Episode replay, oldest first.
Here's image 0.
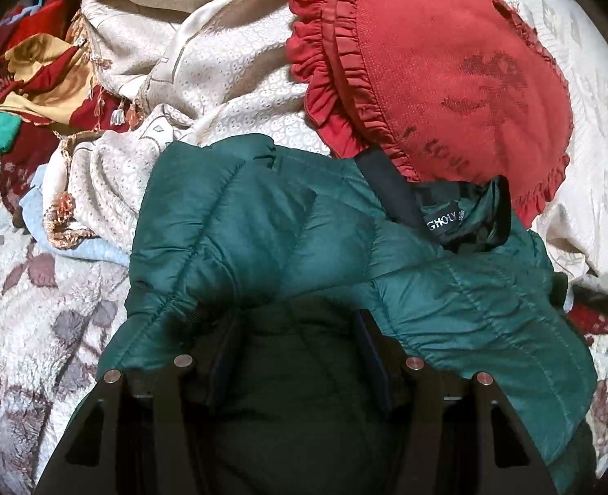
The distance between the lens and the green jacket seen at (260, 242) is 12.6 centimetres.
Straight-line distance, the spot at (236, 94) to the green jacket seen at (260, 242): 19.7 centimetres.
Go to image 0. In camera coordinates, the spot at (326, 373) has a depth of 9.1 centimetres.
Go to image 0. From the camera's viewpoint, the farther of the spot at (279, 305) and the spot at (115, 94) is the spot at (115, 94).
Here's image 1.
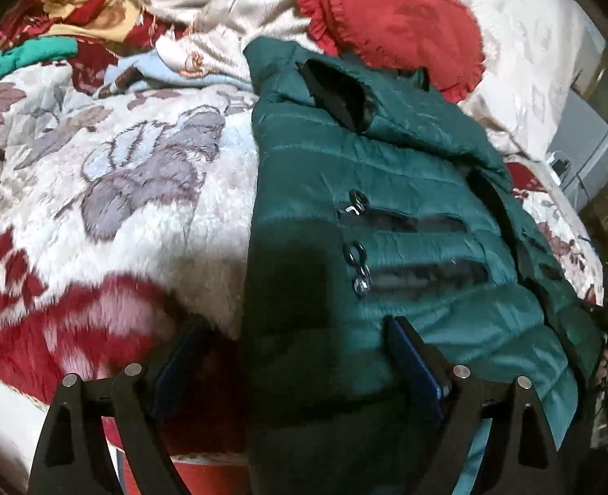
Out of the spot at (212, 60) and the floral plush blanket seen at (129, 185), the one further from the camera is the spot at (212, 60).
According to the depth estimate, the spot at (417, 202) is 15.6 centimetres from the camera.
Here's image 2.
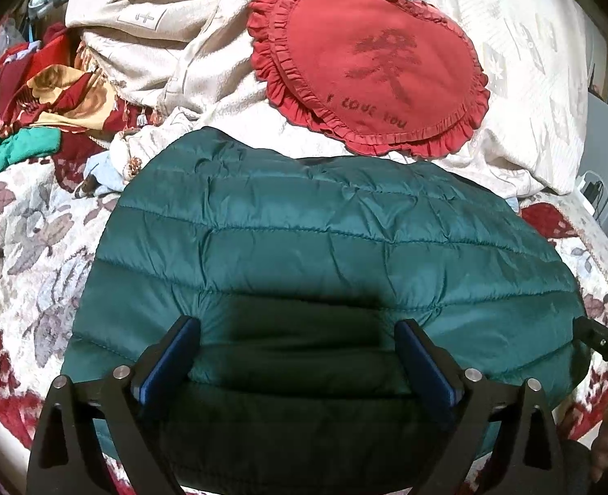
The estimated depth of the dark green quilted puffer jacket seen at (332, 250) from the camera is 12.4 centimetres.
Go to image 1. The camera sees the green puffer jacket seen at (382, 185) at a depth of 15.6 centimetres.
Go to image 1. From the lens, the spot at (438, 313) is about 11.3 centimetres away.
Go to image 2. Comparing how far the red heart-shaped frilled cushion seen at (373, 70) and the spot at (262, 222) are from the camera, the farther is the red heart-shaped frilled cushion seen at (373, 70).
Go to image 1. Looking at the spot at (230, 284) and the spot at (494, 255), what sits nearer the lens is the spot at (230, 284).
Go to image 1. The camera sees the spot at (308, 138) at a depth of 16.1 centimetres.
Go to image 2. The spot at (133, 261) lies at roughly 12.0 centimetres from the camera.
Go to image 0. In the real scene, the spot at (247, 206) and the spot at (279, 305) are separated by 5.5 centimetres, point to point.
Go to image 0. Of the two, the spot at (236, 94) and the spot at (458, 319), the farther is the spot at (236, 94).
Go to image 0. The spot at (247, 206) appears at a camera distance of 13.1 centimetres.
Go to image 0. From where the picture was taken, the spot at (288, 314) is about 11.5 centimetres away.
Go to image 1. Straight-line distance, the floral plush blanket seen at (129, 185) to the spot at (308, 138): 12.3 centimetres.
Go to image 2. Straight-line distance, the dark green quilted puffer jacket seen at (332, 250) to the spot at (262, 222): 4.0 centimetres.
